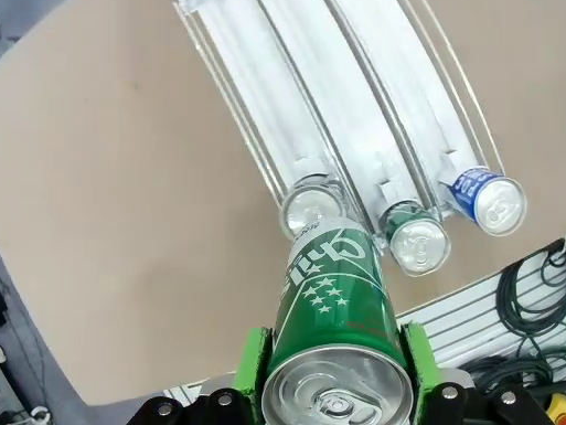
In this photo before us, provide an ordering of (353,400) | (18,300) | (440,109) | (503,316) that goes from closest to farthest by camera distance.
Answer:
1. (353,400)
2. (440,109)
3. (503,316)
4. (18,300)

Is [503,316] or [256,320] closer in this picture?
[256,320]

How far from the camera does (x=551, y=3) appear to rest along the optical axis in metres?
0.38

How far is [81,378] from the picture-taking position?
22.95 inches

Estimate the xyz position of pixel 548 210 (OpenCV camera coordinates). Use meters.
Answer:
(0.343, -0.006, 0.436)

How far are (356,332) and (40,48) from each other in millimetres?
603

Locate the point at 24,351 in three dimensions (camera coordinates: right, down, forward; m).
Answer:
(-1.346, 0.715, 1.686)

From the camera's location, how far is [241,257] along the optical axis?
499 mm

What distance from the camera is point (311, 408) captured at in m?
0.11

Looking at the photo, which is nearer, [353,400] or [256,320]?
[353,400]

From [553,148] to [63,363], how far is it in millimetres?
815

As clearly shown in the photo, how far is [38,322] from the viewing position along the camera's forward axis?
0.57 metres

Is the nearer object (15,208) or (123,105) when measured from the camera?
(123,105)

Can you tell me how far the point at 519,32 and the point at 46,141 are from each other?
0.66 m

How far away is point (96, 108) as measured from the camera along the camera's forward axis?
1.600 ft

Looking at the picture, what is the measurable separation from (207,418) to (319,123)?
15.39 inches

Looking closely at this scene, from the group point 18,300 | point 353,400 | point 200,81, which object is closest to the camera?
point 353,400

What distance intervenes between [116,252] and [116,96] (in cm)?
21.3

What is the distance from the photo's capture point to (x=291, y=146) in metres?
0.46

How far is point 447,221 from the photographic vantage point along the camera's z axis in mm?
459

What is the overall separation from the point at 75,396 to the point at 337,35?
2.04m

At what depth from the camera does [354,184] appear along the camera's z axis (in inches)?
17.99

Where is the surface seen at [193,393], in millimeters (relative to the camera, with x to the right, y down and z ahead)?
(-175, 354, 715)
